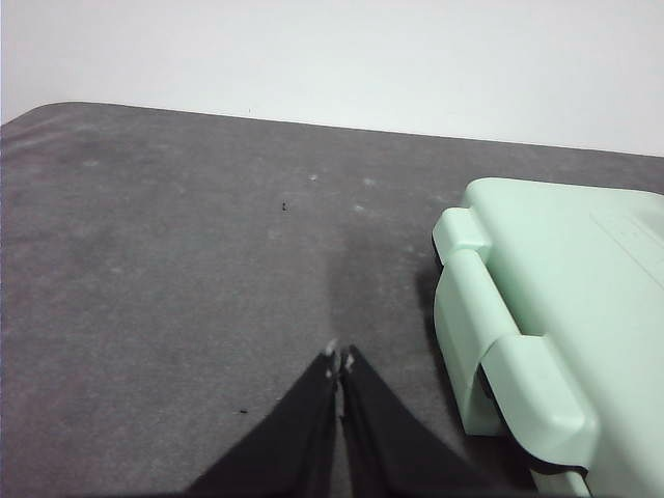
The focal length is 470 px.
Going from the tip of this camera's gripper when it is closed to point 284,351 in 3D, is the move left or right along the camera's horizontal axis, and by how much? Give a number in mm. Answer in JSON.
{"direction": "left", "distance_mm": 35}

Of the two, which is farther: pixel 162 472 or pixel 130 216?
pixel 130 216

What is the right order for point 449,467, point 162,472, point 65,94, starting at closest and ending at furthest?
point 449,467 < point 162,472 < point 65,94

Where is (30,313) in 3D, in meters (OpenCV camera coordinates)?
(-0.193, 0.040, 0.296)

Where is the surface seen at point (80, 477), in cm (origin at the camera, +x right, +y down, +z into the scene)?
(-11.7, 10.3, 21.3)

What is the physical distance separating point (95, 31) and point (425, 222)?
49.7 cm

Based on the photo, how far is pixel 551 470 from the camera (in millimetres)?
176

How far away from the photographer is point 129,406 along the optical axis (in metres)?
0.248

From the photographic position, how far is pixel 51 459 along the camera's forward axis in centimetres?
21.9

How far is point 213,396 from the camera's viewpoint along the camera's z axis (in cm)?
25.9

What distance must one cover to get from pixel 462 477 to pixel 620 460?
125 mm

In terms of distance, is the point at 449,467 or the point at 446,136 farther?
the point at 446,136

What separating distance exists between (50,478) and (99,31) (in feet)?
1.920

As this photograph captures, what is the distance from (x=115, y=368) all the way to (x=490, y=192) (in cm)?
25.8

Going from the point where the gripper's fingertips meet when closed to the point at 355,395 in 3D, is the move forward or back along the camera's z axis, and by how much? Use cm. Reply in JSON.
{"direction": "back", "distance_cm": 3.1}

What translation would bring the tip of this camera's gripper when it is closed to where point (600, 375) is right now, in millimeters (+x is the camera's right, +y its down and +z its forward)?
(99, 18, 58)

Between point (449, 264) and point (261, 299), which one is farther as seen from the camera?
point (261, 299)

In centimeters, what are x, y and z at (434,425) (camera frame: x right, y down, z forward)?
(5.2, 9.7, 25.9)

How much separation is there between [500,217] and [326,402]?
0.229 m

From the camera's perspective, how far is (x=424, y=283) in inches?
14.72

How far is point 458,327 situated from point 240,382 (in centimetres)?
12.6

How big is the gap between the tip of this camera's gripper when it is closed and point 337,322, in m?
0.201

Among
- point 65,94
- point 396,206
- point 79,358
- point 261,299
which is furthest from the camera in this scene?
point 65,94

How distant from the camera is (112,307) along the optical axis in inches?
12.20

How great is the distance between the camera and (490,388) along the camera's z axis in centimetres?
20.9

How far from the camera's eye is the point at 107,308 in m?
0.308

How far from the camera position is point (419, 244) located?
1.400 feet
